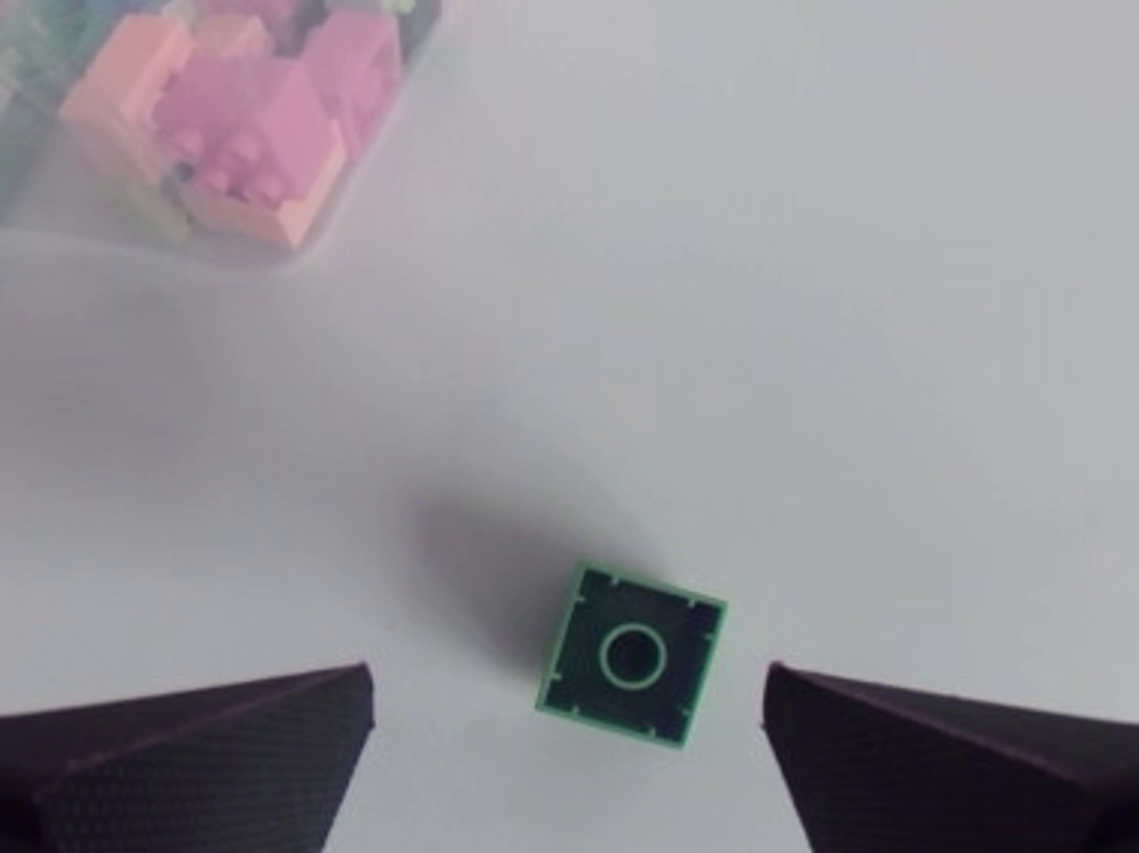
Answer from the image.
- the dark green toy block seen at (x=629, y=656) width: 3 cm
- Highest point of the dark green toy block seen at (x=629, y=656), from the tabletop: 2 cm
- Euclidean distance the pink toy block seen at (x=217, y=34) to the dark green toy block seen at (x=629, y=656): 15 cm
